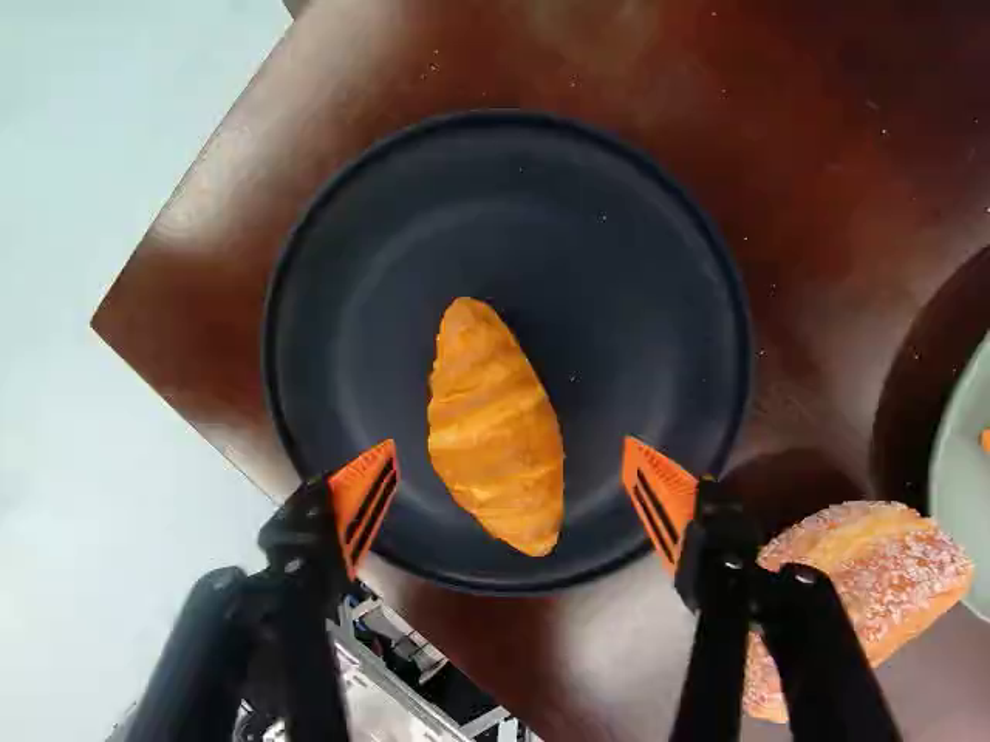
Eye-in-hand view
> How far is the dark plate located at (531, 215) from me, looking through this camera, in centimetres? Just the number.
18.6
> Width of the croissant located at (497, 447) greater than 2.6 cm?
Yes
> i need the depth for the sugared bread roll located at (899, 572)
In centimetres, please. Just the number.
16.4
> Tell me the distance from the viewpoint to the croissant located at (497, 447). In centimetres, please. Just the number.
17.1
